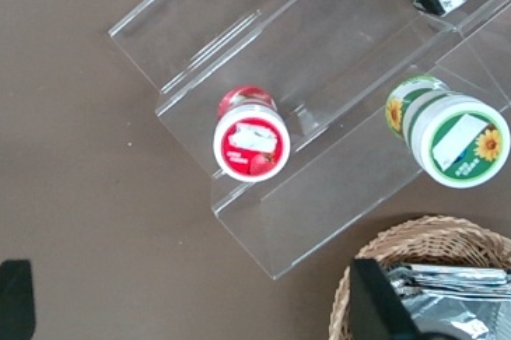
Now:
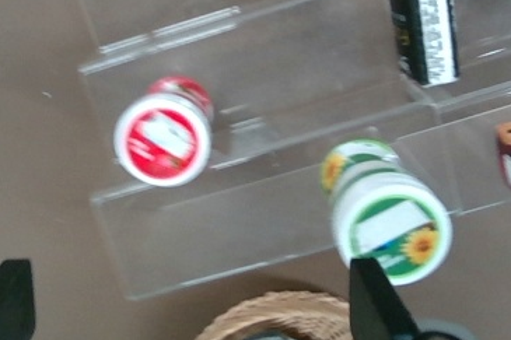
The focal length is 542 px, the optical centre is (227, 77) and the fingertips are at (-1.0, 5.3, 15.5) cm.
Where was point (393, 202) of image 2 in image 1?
[454, 120]
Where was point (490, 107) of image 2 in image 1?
[502, 10]
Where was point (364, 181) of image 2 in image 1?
[425, 112]
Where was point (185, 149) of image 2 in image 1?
[272, 143]
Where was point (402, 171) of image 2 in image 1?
[451, 93]
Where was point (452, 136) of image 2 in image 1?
[480, 44]
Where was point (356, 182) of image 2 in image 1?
[418, 116]
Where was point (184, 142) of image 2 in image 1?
[269, 138]
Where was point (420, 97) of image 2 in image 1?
[442, 25]
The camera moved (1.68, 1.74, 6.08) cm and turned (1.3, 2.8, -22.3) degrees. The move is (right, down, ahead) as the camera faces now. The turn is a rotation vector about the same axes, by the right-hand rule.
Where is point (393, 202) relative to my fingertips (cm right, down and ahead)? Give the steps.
In image 1: (454, 120)
Lens distortion: small
Corrected for the turn = (454, 120) rotated by (-1.3, -2.8, 22.3) degrees = (390, 208)
Shift in y = 208 - 202 = 6 px, too small to triangulate
Estimated depth: about 26.6 cm
Right of the camera = (x - centre x) * depth / focal length = (393 - 227) * 26.6 / 542 = 8.1 cm
Down from the camera = (y - centre y) * depth / focal length = (202 - 77) * 26.6 / 542 = 6.1 cm
Offset = (right, down, depth) - fingertips = (8.1, 6.1, 26.6) - (-1.0, 5.3, 15.5) = (9.1, 0.8, 11.1) cm
Between the fingers? no
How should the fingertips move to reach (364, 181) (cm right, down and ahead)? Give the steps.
In image 1: (425, 112)
Lens distortion: small
Corrected for the turn = (425, 112) rotated by (-1.3, -2.8, 22.3) degrees = (367, 190)
Shift in y = 190 - 181 = 9 px, too small to triangulate
Estimated depth: about 27.7 cm
Right of the camera = (x - centre x) * depth / focal length = (364 - 227) * 27.7 / 542 = 7.0 cm
Down from the camera = (y - centre y) * depth / focal length = (181 - 77) * 27.7 / 542 = 5.3 cm
Offset = (right, down, depth) - fingertips = (7.0, 5.3, 27.7) - (-1.0, 5.3, 15.5) = (8.0, 0.0, 12.2) cm
Between the fingers? no
